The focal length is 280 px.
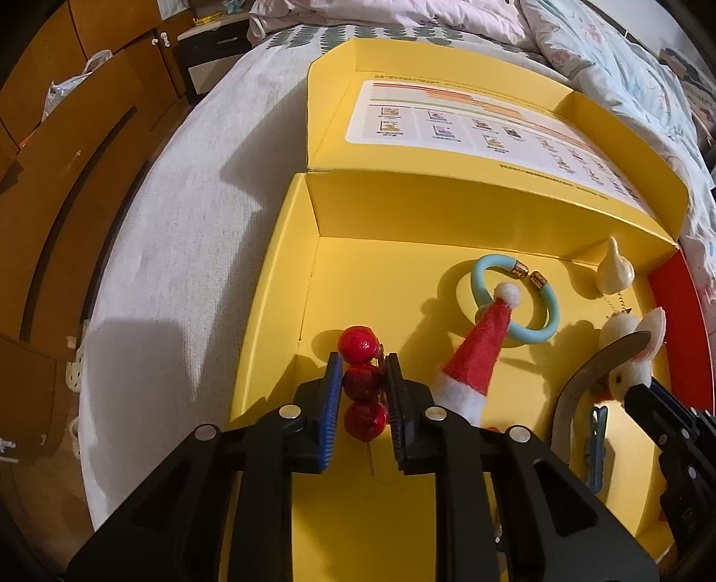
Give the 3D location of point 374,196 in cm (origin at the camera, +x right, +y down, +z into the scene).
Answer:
(0.8, -5.1, 14.3)

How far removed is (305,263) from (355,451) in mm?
101

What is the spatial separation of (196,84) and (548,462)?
1547mm

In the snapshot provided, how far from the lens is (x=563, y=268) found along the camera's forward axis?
0.161 metres

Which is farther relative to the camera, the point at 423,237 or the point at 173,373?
the point at 423,237

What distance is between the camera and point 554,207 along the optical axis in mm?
129

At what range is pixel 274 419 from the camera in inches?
2.91

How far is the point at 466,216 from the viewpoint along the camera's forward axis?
147 mm

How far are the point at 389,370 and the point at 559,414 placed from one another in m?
0.105

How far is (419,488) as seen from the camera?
0.107m

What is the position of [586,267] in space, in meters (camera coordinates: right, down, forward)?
(0.176, -0.019, 0.161)

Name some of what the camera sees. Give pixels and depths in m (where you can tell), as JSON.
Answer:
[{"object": "cream garlic-shaped charm", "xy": [616, 269]}, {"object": "light blue bangle", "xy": [515, 305]}, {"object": "open yellow box", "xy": [287, 287], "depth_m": 0.121}, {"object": "bed", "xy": [188, 233], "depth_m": 0.163}, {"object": "red felt Santa hat clip", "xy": [477, 354], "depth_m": 0.111}]

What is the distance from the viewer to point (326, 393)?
8.9 centimetres

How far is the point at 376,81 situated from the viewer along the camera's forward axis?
9.14 inches

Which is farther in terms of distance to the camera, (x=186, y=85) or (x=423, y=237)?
(x=186, y=85)

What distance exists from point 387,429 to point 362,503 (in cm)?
4.1

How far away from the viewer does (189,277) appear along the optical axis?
149 millimetres

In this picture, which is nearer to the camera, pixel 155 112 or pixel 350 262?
pixel 350 262
